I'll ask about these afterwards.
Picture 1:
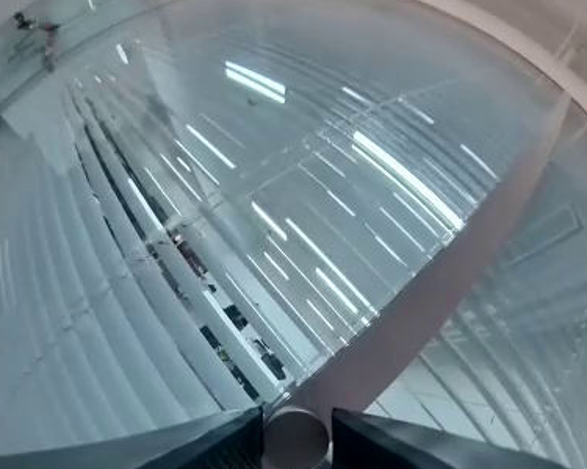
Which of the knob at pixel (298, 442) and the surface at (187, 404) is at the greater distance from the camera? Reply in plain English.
I think the surface at (187, 404).

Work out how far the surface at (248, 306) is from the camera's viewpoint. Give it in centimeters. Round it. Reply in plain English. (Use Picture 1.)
Roughly 16 cm from the viewpoint.

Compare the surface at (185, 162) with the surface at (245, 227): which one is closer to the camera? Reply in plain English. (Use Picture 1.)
Closer: the surface at (245, 227)

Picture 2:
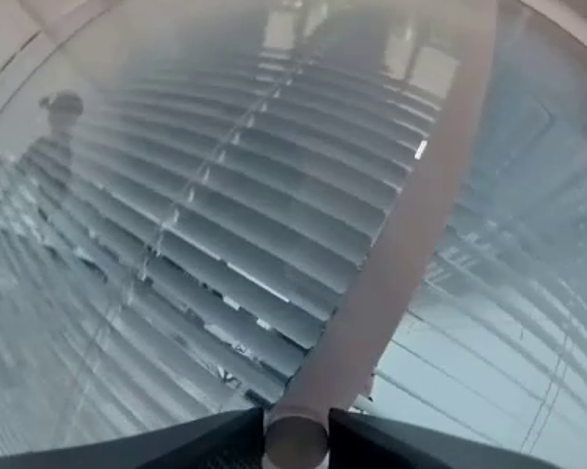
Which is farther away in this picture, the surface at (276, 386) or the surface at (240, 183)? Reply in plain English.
The surface at (240, 183), I'd say.

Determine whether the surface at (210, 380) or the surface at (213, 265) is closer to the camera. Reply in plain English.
Going with the surface at (210, 380).

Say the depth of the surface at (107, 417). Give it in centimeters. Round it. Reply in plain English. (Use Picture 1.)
Somewhere near 11 cm.

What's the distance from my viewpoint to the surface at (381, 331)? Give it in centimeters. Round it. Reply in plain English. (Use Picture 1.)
Approximately 12 cm.

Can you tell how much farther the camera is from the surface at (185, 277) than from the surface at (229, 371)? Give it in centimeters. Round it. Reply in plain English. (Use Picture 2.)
I'd say 3 cm.

